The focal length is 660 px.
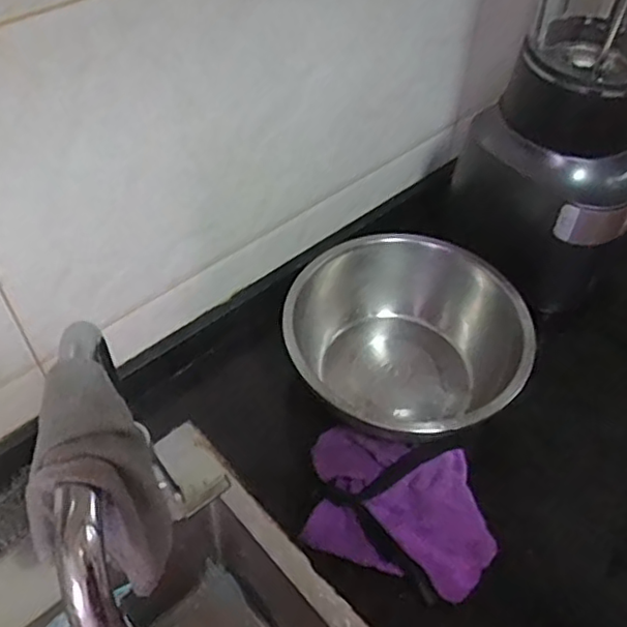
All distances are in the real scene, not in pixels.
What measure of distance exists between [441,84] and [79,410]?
0.62 metres

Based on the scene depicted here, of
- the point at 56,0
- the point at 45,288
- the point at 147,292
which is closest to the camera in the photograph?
the point at 56,0

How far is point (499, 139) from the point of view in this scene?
712 millimetres

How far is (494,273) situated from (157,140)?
38.1 cm

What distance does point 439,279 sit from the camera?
77.1 cm

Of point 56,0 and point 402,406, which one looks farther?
point 402,406

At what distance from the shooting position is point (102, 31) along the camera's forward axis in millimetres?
463

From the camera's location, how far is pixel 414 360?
771mm

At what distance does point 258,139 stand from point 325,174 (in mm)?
114

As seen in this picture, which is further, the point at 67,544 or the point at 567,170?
the point at 567,170

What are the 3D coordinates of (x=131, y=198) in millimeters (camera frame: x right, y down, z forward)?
(-158, -101, 573)

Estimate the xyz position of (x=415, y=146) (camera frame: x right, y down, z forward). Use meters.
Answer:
(0.131, -0.215, 0.845)

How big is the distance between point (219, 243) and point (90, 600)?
0.42 metres

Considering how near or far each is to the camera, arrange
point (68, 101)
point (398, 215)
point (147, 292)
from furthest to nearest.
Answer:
point (398, 215) > point (147, 292) > point (68, 101)

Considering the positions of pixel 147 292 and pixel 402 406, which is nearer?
pixel 147 292

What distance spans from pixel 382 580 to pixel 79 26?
0.51m

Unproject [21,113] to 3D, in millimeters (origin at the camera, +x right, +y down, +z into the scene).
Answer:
(-200, -137, 449)

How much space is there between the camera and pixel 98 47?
467 mm

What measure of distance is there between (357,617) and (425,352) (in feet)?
1.03

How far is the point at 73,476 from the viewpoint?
1.112 feet

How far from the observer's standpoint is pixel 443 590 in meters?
0.58

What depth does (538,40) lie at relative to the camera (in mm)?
642

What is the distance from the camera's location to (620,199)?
2.359 ft
